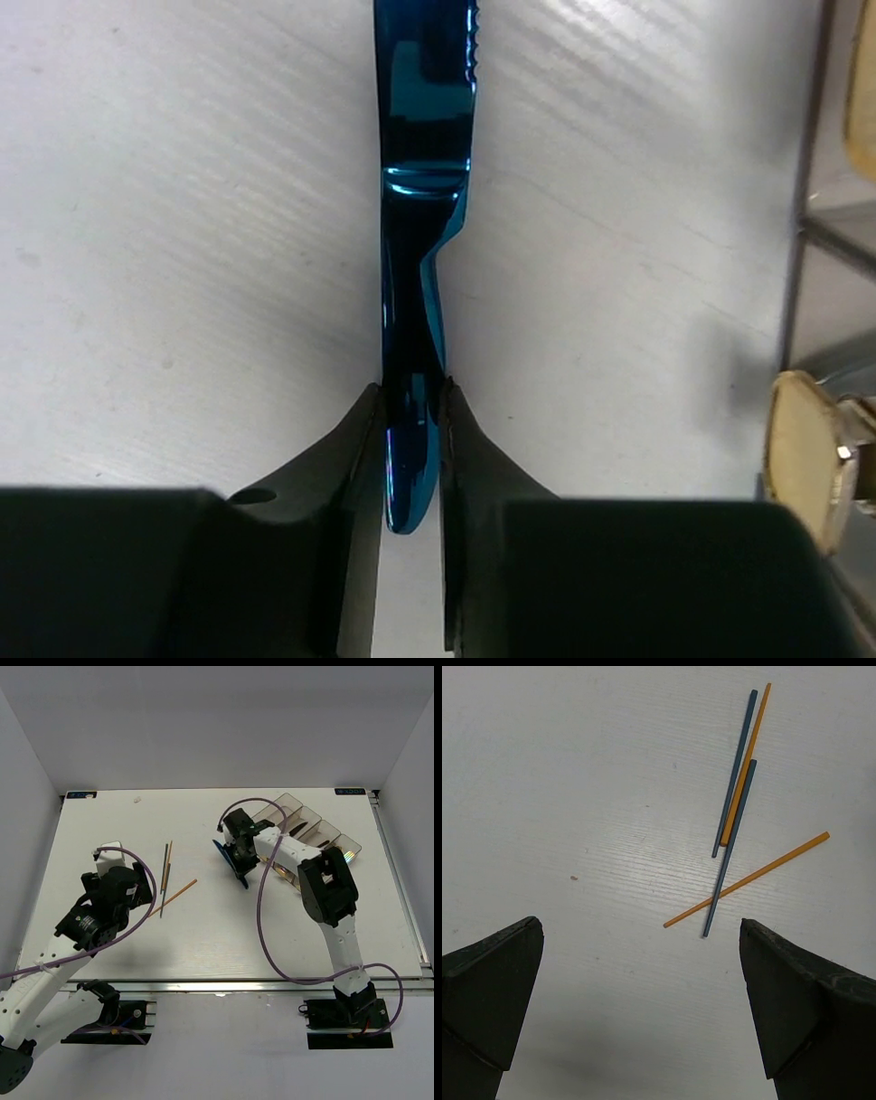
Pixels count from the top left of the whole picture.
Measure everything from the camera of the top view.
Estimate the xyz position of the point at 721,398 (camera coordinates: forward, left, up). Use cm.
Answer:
(14.8, -7.9, -1.7)

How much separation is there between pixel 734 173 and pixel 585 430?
7.7cm

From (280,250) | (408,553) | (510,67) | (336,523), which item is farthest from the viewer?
(408,553)

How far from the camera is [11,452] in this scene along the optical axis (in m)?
0.16

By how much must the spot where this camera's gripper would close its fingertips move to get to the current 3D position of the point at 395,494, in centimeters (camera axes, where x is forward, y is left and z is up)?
(0.2, 0.6, -2.8)

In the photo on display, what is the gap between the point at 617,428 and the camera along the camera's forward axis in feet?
0.51

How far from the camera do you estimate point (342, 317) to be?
13.7 cm

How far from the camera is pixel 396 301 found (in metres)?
0.13

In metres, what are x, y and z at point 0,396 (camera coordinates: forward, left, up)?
(0.152, 0.126, -0.017)

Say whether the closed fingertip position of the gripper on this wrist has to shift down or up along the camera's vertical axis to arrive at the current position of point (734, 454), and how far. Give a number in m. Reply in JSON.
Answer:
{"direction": "down", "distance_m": 0.018}

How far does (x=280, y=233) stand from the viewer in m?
0.13

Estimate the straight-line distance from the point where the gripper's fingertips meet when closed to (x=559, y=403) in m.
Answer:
0.04

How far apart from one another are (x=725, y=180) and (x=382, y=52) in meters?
0.08

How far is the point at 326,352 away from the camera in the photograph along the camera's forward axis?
143mm

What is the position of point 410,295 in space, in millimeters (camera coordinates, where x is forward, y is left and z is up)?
(128, 6, 10)

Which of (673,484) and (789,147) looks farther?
(673,484)

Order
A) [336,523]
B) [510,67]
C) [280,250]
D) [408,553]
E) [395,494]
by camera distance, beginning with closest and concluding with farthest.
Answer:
1. [336,523]
2. [510,67]
3. [280,250]
4. [395,494]
5. [408,553]

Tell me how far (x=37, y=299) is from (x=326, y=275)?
7.6 cm

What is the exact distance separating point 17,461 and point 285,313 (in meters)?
0.11

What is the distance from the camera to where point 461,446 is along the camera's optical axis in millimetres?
99

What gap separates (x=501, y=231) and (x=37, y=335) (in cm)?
12.5

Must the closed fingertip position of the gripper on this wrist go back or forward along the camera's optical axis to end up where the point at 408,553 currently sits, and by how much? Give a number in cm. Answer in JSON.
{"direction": "forward", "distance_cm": 3.4}

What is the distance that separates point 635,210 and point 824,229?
0.129 ft

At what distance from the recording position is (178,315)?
0.452ft

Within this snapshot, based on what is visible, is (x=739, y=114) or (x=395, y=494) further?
(x=395, y=494)

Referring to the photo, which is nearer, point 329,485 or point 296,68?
point 329,485

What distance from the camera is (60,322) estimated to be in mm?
139
